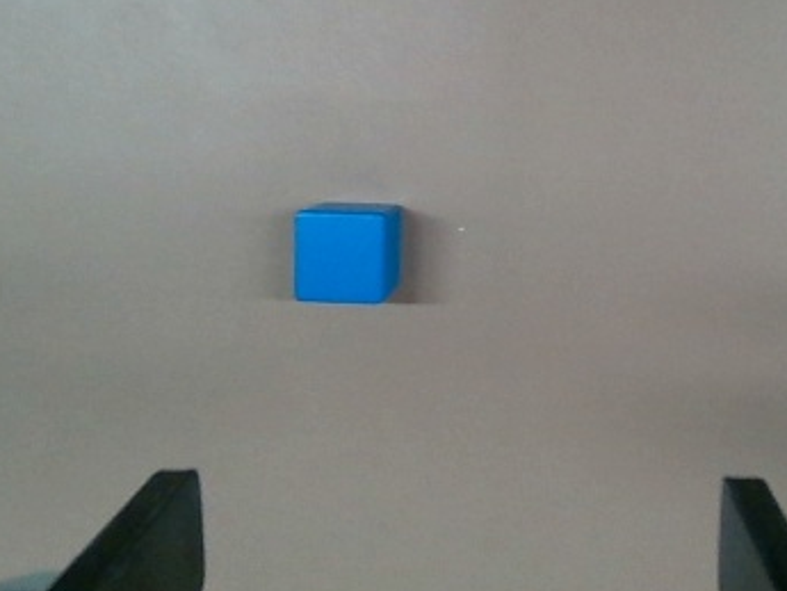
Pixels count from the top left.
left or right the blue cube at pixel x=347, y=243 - Left.
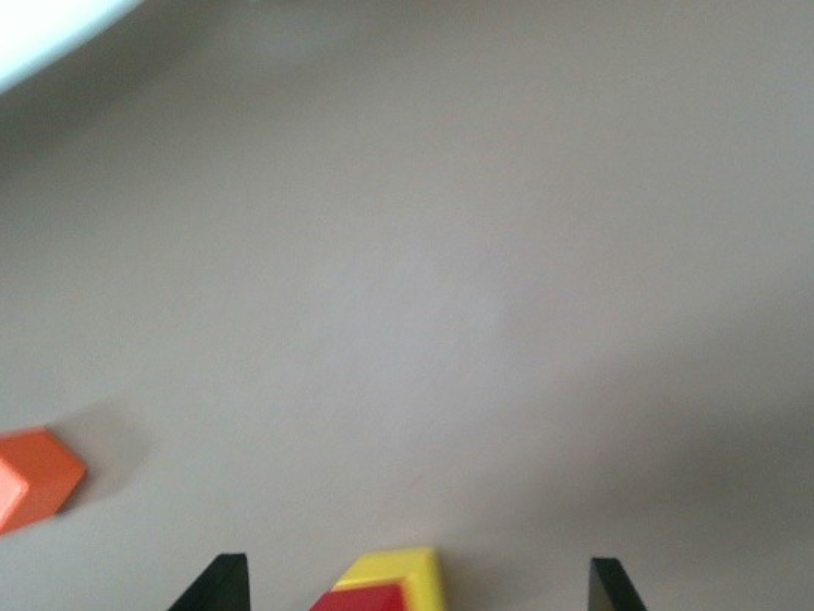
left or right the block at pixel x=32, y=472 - Left.
